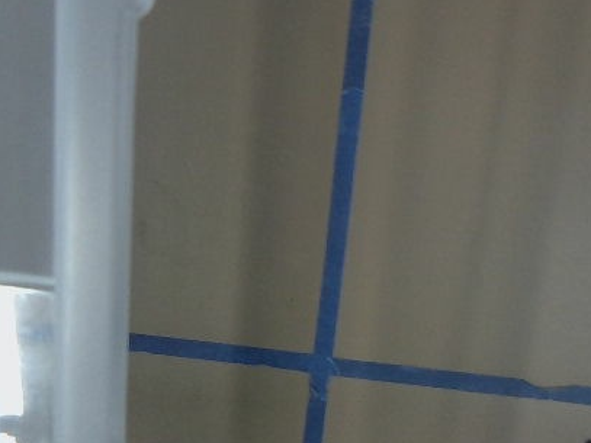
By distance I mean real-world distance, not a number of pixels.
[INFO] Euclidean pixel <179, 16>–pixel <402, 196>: 5 in
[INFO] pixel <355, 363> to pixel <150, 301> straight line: 4 in
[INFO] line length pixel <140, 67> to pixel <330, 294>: 6 in
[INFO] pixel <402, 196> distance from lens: 13 in
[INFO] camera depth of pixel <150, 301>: 13 in
